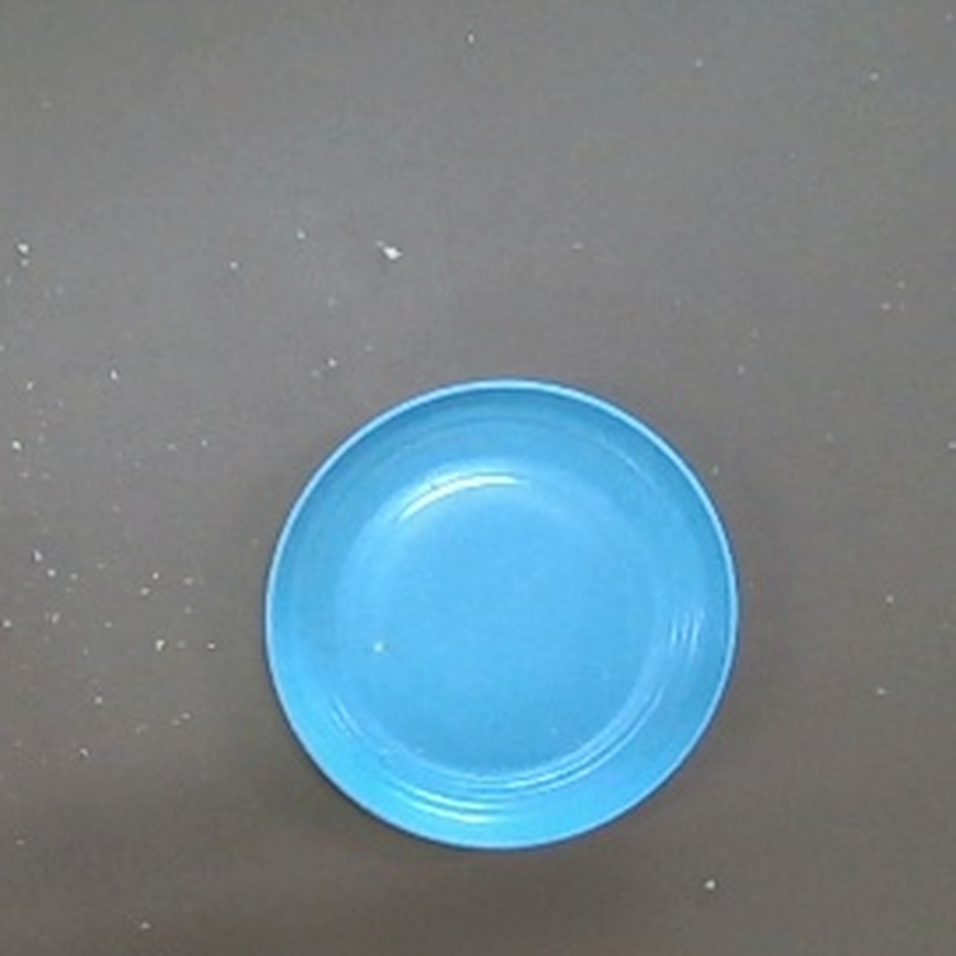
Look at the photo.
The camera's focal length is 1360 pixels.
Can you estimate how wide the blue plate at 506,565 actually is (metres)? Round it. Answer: Roughly 0.20 m.
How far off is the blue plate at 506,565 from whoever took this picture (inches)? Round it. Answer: Estimated at 23 in.
